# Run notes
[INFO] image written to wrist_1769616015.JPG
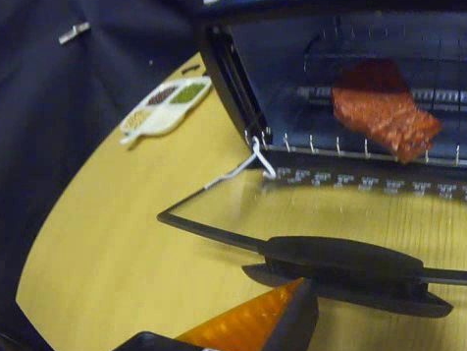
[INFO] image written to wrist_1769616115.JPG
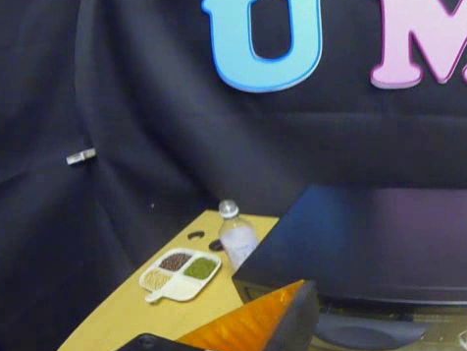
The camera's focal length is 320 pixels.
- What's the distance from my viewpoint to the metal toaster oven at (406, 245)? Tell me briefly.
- 28.6 cm from the camera.
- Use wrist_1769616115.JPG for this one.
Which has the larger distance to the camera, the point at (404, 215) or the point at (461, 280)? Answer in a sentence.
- The point at (404, 215) sits farther back.
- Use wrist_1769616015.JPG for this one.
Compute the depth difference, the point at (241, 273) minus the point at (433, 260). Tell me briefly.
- By about 8.3 cm.
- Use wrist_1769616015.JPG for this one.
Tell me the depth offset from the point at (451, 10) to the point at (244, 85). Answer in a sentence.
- It's 13.0 cm farther away.
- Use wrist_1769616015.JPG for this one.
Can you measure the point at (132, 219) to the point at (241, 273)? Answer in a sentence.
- My estimate is 20.6 cm.
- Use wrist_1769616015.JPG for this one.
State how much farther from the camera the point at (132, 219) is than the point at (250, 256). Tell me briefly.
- 13.5 cm.
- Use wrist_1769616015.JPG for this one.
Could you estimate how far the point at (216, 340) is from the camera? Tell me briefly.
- About 10.3 cm.
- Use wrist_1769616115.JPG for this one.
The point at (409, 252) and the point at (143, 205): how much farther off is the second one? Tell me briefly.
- Something like 71.6 cm.
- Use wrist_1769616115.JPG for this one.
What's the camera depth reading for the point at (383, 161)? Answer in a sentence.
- It's about 69.5 cm away.
